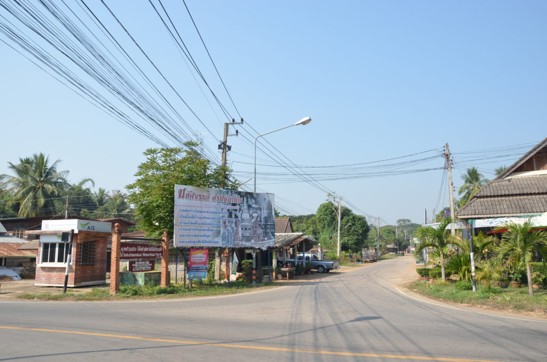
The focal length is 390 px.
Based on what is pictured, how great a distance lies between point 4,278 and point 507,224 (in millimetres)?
33486

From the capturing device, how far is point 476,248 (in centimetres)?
1958

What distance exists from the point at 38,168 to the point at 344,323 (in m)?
50.5

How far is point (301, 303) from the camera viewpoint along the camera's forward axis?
15812 millimetres

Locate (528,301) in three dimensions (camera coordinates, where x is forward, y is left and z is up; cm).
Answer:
(1361, -895, -424)

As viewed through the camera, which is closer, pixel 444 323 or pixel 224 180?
pixel 444 323

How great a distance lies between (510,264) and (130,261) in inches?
736

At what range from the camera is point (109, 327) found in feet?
34.3

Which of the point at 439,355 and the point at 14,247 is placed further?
the point at 14,247

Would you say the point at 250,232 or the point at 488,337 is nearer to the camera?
the point at 488,337

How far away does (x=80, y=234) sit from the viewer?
2280 centimetres

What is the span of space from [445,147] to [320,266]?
1549 centimetres

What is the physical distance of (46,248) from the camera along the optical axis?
23812mm

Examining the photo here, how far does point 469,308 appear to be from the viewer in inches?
546

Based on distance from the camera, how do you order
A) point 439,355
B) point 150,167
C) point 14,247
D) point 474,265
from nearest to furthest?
point 439,355
point 474,265
point 150,167
point 14,247

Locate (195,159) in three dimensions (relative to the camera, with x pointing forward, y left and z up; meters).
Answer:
(22.47, 4.53, 1.22)

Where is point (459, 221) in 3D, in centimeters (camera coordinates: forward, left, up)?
(2600, -1244, -274)

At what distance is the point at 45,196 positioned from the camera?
48.6 metres

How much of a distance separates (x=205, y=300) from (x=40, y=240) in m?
13.2

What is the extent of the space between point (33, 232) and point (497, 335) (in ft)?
79.7

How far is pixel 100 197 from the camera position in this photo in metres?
73.1

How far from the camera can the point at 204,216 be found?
21.8 m

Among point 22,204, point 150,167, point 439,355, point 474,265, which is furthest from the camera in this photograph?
point 22,204
